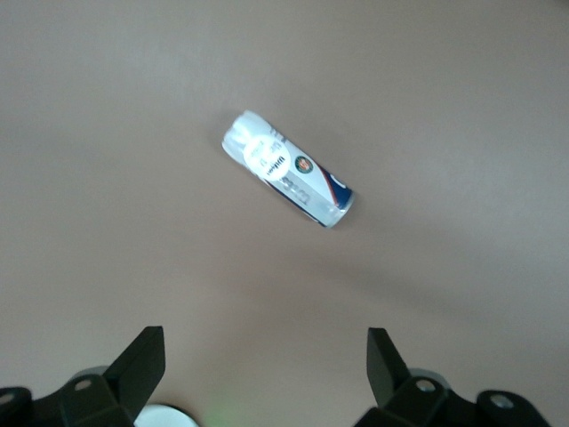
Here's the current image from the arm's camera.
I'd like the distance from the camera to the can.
The can sits about 51.7 centimeters away.
